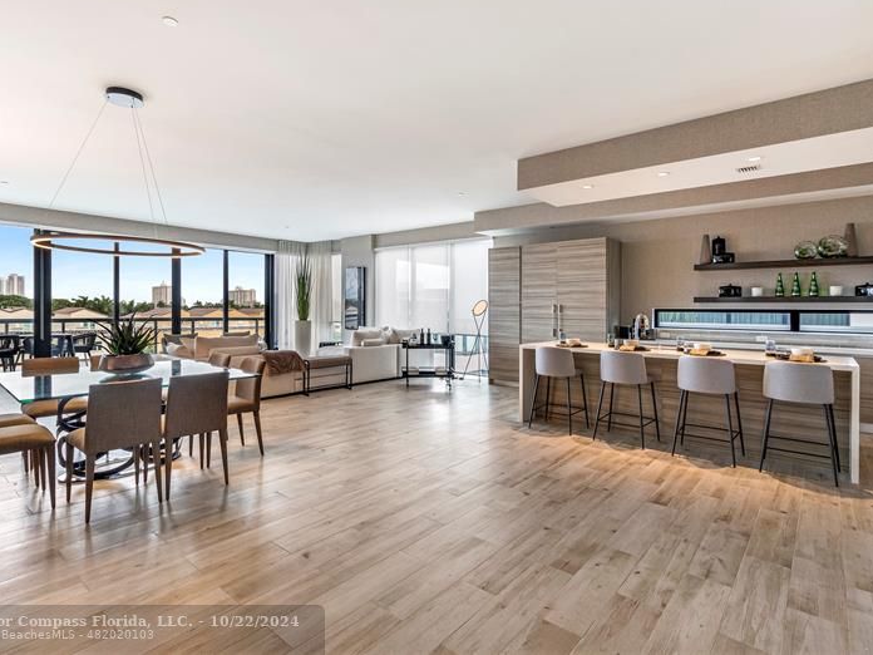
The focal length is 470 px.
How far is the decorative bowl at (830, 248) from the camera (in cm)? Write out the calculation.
Edges: (816, 247), (847, 247)
True span ≈ 35.1 cm
Apparent span = 847 - 816 = 31 px
Depth = focal length * true span / apparent span = 470 * 35.1 / 31 = 532.2 cm
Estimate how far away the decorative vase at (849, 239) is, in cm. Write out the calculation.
Edges: (848, 222), (852, 256)
True span ≈ 37.3 cm
Apparent span = sqrt((852 - 848)^2 + (256 - 222)^2) = 34 px
Depth = focal length * true span / apparent span = 470 * 37.3 / 34 = 515.6 cm
